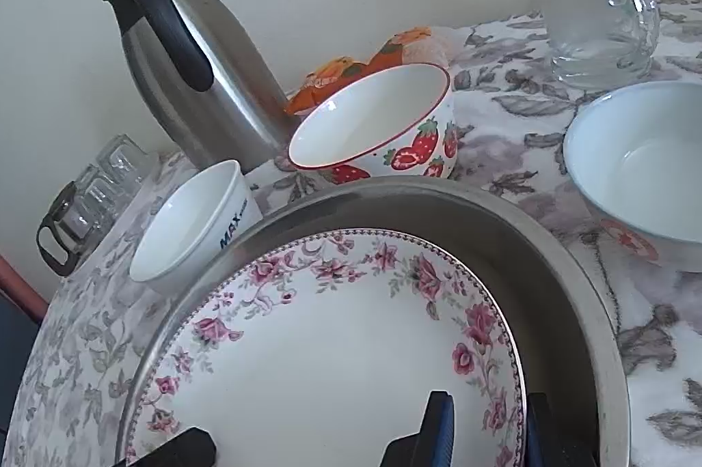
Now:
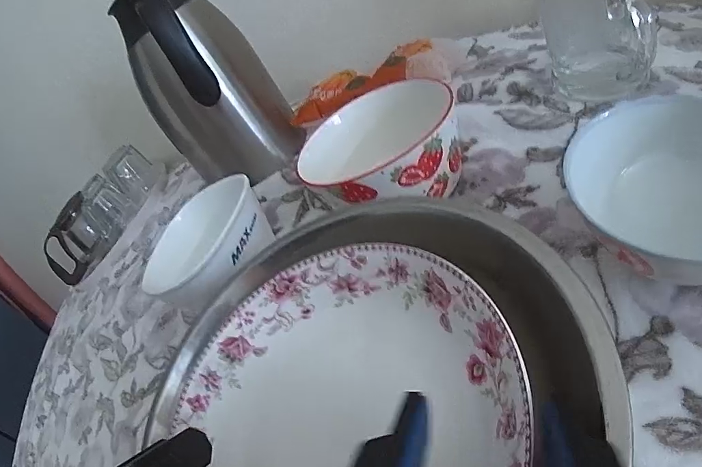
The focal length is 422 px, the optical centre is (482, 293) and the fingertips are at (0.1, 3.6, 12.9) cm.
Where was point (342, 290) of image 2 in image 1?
[326, 275]
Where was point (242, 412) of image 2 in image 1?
[214, 397]
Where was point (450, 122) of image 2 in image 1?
[446, 106]
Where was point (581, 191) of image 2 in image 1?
[582, 174]
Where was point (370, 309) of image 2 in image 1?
[353, 295]
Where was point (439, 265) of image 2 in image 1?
[430, 250]
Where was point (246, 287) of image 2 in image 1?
[227, 268]
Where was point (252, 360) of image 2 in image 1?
[227, 343]
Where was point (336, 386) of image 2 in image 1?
[315, 373]
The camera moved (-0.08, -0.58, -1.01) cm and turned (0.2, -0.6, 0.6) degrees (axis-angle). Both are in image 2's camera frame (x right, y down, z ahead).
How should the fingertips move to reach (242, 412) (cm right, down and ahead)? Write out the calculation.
In image 1: (214, 397)
Lens distortion: too large to triangulate
Depth by eye: about 18.7 cm
Right of the camera: about -12.4 cm
Down from the camera: about 6.2 cm
Offset = (right, down, depth) - fingertips = (-12.4, 6.2, 18.7) - (0.1, 3.6, 12.9) = (-12.5, 2.6, 5.8) cm
Would the fingertips close on that exact spot? no
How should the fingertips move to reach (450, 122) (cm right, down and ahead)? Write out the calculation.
In image 1: (446, 106)
Lens distortion: too large to triangulate
Depth by eye: about 23.8 cm
Right of the camera: about -1.9 cm
Down from the camera: about -10.3 cm
Offset = (right, down, depth) - fingertips = (-1.9, -10.3, 23.8) - (0.1, 3.6, 12.9) = (-2.0, -13.9, 10.9) cm
Would the fingertips close on that exact spot? no
